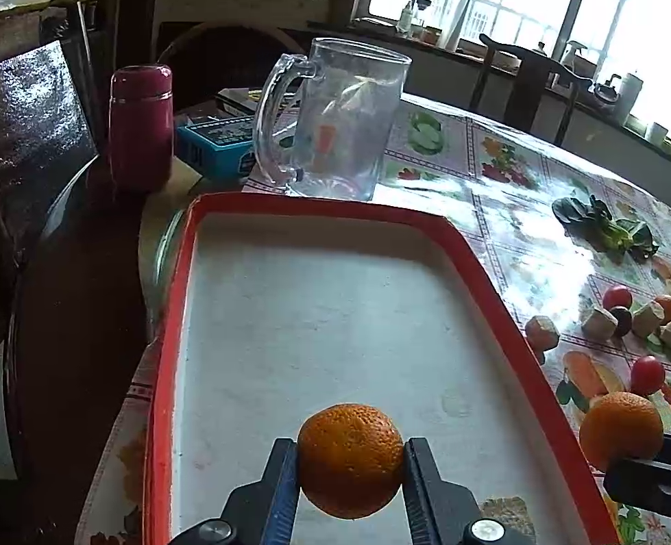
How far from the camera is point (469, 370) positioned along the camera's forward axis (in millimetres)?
251

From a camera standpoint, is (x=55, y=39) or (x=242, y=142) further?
(x=55, y=39)

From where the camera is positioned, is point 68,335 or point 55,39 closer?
point 68,335

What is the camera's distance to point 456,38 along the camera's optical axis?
1.49 metres

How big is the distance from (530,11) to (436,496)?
198.1 cm

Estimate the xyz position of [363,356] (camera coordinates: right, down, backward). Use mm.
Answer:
(16, 49, -245)

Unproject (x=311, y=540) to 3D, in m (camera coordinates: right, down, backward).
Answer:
(-0.011, 0.112, -0.152)

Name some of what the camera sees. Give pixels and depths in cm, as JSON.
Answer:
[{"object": "red-rimmed tray", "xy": [168, 331], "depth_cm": 19.6}]

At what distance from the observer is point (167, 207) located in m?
0.40

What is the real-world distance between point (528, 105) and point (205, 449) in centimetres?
162.5

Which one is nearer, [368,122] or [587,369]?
[587,369]

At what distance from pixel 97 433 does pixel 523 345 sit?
25.9cm

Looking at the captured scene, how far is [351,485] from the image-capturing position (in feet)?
0.34

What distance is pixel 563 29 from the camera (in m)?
1.39

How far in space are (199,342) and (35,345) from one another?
0.14m

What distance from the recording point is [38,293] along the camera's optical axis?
279 mm

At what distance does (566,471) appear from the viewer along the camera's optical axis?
18.3 cm

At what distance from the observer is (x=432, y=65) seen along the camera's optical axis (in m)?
1.50
